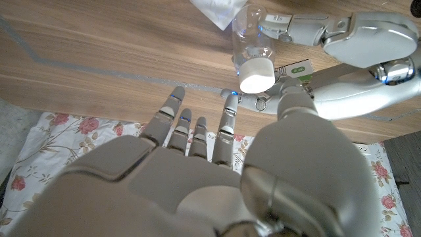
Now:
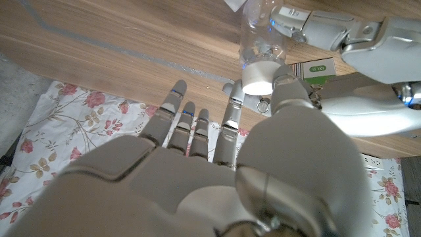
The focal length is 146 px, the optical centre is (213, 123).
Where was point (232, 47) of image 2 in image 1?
[221, 59]
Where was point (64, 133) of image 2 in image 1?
[58, 164]
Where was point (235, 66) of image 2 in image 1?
[225, 76]
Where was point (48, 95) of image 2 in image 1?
[38, 127]
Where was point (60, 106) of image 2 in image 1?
[52, 137]
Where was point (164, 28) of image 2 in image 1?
[157, 50]
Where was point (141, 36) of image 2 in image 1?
[135, 59]
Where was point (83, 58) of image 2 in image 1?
[77, 86]
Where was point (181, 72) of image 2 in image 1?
[175, 87]
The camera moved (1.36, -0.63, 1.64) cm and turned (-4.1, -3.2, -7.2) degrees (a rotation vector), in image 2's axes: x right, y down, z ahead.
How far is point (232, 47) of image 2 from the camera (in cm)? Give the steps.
Same point in image 1: (221, 59)
Lens distortion: small, but non-square pixels can throw off triangulation
Estimated depth ~ 27.7 cm
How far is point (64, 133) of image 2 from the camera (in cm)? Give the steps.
Same point in image 1: (58, 164)
Lens distortion: small
Corrected for the turn = (58, 164) rotated by (4.1, 3.2, 7.2) degrees = (73, 133)
Shift in x = 73 - 64 = 9 px, too small to triangulate
Estimated depth ~ 47.6 cm
